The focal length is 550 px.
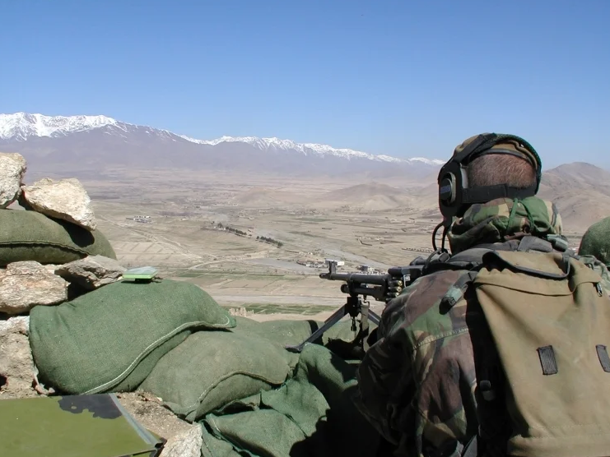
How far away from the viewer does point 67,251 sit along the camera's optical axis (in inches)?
137

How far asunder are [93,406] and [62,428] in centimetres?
25

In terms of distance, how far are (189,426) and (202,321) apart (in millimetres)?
869

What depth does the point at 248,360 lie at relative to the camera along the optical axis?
10.3 feet

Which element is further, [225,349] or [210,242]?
[210,242]

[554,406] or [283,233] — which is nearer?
[554,406]

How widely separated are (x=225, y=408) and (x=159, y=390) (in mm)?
379

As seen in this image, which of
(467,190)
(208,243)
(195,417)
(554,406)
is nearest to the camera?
(554,406)

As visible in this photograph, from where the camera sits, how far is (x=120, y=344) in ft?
9.64

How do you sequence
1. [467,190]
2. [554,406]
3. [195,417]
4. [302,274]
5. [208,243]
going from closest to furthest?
[554,406] → [467,190] → [195,417] → [302,274] → [208,243]

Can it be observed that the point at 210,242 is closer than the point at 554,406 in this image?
No

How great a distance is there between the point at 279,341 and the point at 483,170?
2.48 m

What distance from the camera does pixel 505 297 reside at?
1547 mm

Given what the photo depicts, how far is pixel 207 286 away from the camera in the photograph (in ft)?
90.7

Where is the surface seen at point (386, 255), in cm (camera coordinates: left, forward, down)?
(-569, 3887, 189)

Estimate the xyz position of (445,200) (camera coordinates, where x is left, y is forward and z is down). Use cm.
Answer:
(-52, 206, -10)

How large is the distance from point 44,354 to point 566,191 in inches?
2894

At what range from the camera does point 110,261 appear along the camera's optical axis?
3.46 metres

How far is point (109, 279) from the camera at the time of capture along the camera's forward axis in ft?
11.1

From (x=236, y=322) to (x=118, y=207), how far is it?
7013 centimetres

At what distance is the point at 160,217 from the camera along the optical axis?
6042cm

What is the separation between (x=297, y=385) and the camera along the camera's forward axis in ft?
10.3

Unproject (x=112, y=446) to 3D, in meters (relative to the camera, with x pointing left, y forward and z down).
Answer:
(0.79, 2.20, 0.89)
